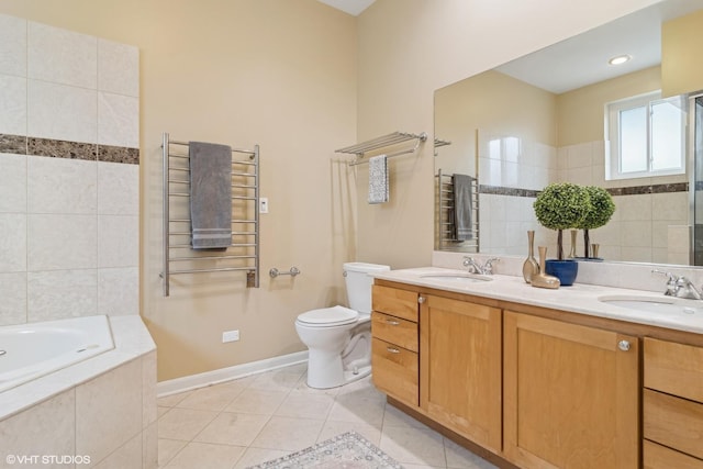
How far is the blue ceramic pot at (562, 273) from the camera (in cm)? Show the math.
Endpoints: (545, 271), (578, 271)
Actual size ≈ 15.1 cm
Size in the image = 578 - 545 = 33 px
Focal length ≈ 360 px
Depth = focal length · actual size / size in the image = 360 · 15.1 / 33 = 164.7 cm
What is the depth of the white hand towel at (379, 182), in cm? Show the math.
Endpoints: (378, 155), (378, 204)
Actual size ≈ 36.9 cm
Size in the image = 204 - 155 = 49 px
Depth = focal length · actual size / size in the image = 360 · 36.9 / 49 = 271.1 cm
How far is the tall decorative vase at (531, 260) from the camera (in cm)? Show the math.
Endpoints: (530, 230), (530, 282)
Actual size ≈ 25.0 cm
Size in the image = 282 - 230 = 52 px
Depth = focal length · actual size / size in the image = 360 · 25.0 / 52 = 173.1 cm
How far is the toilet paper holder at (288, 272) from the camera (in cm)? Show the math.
Endpoints: (269, 273), (300, 271)
Actual size ≈ 24.6 cm
Size in the image = √((300 - 269)² + (273 - 271)²) = 31 px
Depth = focal length · actual size / size in the image = 360 · 24.6 / 31 = 285.7 cm
